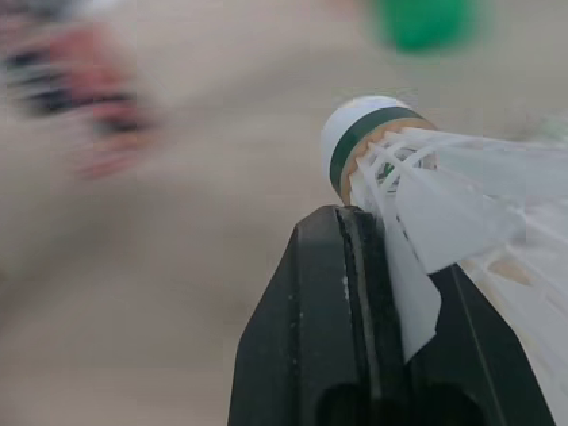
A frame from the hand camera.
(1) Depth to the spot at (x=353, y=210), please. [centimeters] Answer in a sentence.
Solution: The spot at (x=353, y=210) is at a depth of 7.9 centimeters.
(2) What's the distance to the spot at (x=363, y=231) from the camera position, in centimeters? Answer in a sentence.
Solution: Looking through the camera, the spot at (x=363, y=231) is about 7.5 centimeters away.
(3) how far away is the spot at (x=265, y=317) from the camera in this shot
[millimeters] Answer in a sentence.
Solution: The spot at (x=265, y=317) sits 69 millimeters from the camera.
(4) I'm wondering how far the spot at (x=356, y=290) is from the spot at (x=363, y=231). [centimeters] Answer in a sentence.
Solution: The segment joining the spot at (x=363, y=231) and the spot at (x=356, y=290) has a length of 1.0 centimeters.
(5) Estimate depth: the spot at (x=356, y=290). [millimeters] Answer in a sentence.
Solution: Along the camera's viewing axis, the spot at (x=356, y=290) is 68 millimeters out.
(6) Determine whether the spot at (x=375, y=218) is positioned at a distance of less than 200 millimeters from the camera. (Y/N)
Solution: Y
